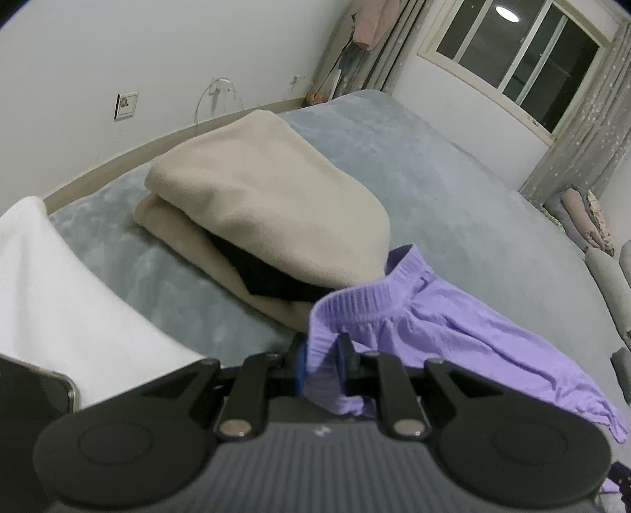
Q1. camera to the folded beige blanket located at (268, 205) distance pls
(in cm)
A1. It's 18.0cm away.

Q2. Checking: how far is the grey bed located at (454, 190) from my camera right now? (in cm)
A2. About 63.0cm from the camera.

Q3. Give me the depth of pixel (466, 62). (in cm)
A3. The depth is 176.0cm.

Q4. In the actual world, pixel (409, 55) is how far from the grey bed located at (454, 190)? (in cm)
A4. roughly 194.0cm

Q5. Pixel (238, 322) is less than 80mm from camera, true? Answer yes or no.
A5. No.

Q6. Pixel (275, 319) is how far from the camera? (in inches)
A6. Estimated at 7.7in.

